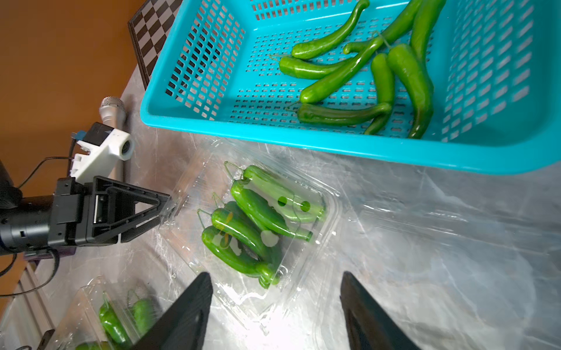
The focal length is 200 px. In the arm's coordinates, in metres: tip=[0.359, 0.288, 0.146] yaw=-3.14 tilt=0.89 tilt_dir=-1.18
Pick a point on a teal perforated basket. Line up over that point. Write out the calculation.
Teal perforated basket: pixel (273, 136)
Going straight down, the gripper lands at: (327, 263)
Error right in the picture ≈ -0.015 m
Error up in the picture ≈ 0.090 m
Picture right, in the arm's axes = (cos(yaw), sin(yaw)) = (cos(-3.14), sin(-3.14)) = (-1.000, -0.002)
Picture up, in the arm's axes = (-sin(yaw), cos(yaw)) = (0.002, -1.000)
Move = error right × picture right + error up × picture up = -0.015 × (-1.000, -0.002) + 0.090 × (0.002, -1.000) = (0.015, -0.090) m
Target = tip + move = (0.359, 0.288) + (0.015, -0.090) = (0.374, 0.198) m
Distance to move = √(0.015² + (-0.090)²) = 0.091 m
Lined up already (within 0.02 m)? 0.091 ≥ 0.02, so no
